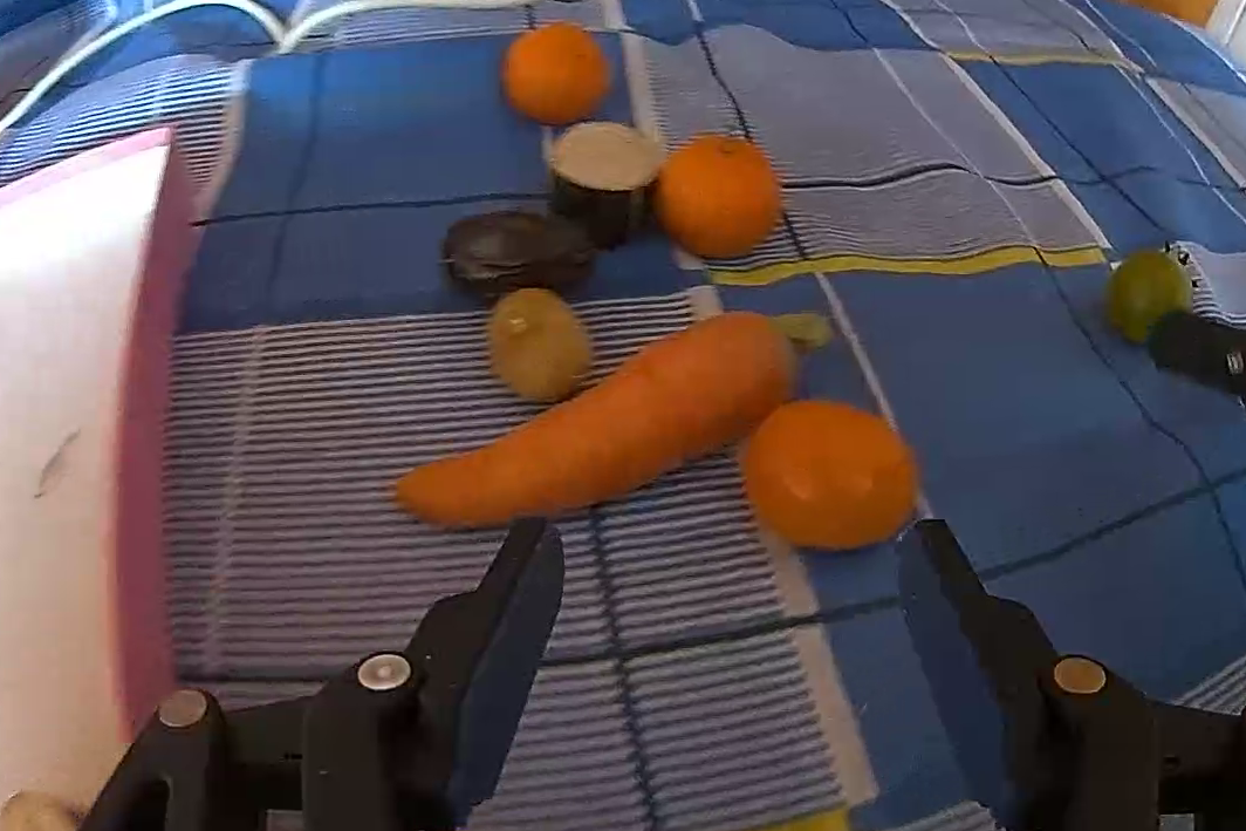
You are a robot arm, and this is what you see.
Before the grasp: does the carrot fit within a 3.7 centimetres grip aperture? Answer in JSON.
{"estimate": true}
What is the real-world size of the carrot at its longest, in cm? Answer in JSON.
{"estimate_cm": 9.5}
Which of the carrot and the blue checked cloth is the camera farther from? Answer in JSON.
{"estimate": "blue checked cloth"}
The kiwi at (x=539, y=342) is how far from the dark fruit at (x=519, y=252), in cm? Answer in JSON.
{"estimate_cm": 2.7}
